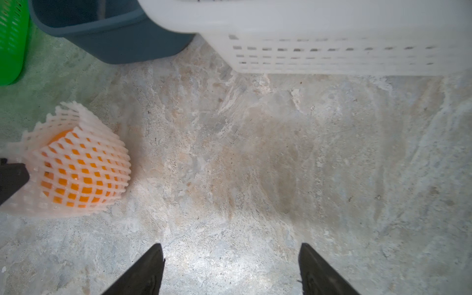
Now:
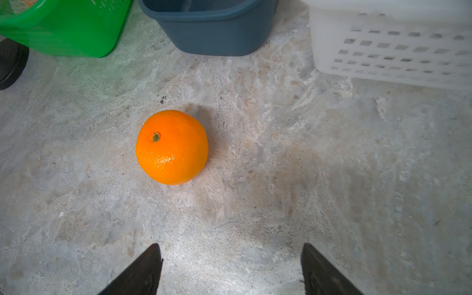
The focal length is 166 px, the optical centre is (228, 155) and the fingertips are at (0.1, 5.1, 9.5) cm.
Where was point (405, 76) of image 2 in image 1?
[305, 68]
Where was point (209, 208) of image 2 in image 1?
[155, 228]
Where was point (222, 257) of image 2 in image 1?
[175, 273]
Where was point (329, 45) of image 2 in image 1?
[225, 51]
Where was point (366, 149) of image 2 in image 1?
[287, 142]
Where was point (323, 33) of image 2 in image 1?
[215, 41]
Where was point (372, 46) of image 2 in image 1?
[259, 50]
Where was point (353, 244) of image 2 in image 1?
[286, 234]
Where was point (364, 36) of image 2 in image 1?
[245, 43]
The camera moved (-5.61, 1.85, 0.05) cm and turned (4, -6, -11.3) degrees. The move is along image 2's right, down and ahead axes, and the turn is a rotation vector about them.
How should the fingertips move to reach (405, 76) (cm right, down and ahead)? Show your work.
Same point in image 1: (305, 68)
Lens distortion: small
Without the rotation = (305, 68) rotated by (-4, 6, 11.3) degrees = (340, 96)
Disparity in x = 340 - 405 = -65 px
Pixels from centre = 340 - 228 = 112 px
Depth = (focal length * move right - pixels from centre * move ahead) / disparity = (166 * (-5.61) - 112 * 0.05) / (-65) = (-931.26 - 5.6) / (-65) = -936.86 / (-65) = 14.4 cm
Right of the camera ≈ 15.4 cm
Down from the camera ≈ -6.5 cm
Offset = (right, down, depth) - fingertips = (15.4, -6.5, 14.4) - (0.1, 5.1, 9.5) = (15.3, -11.6, 4.9) cm
Between the fingers? no
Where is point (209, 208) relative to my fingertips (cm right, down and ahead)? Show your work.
Same point in image 1: (155, 228)
Lens distortion: small
Without the rotation = (155, 228) rotated by (-4, 6, 11.3) degrees = (159, 225)
Disparity in x = 159 - 209 = -50 px
Pixels from centre = 159 - 228 = -69 px
Depth = (focal length * move right - pixels from centre * move ahead) / disparity = (166 * (-5.61) - (-69) * 0.05) / (-50) = (-931.26 - (-3.45)) / (-50) = -927.81 / (-50) = 18.6 cm
Right of the camera ≈ -2.2 cm
Down from the camera ≈ 5.5 cm
Offset = (right, down, depth) - fingertips = (-2.2, 5.5, 18.6) - (0.1, 5.1, 9.5) = (-2.3, 0.4, 9.1) cm
Between the fingers? no
